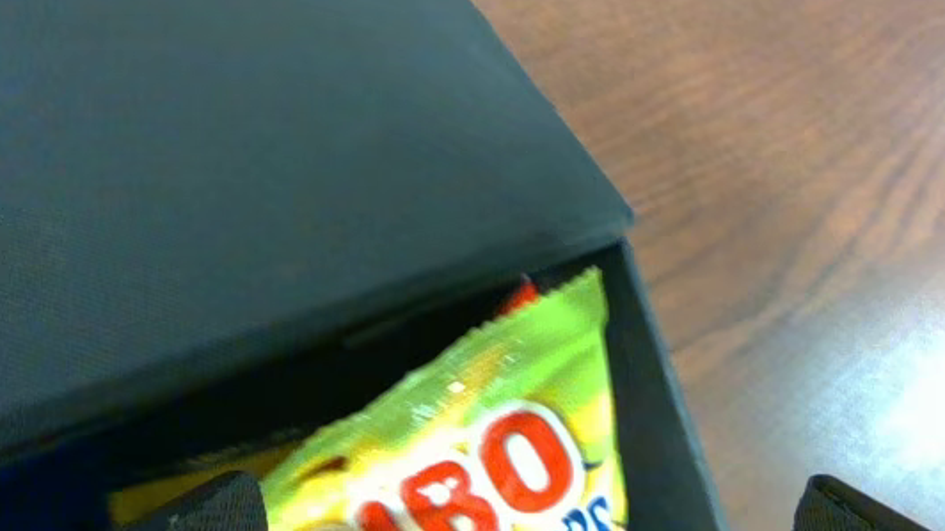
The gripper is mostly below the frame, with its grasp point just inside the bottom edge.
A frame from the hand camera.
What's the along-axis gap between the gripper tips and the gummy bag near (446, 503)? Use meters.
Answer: Roughly 0.018m ahead of the tips.
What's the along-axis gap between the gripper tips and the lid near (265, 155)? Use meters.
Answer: Roughly 0.059m ahead of the tips.
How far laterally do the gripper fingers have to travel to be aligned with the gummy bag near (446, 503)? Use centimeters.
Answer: That's 1.5cm to the left.
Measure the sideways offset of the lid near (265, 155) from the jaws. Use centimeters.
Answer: About 5.7cm to the left, I think.
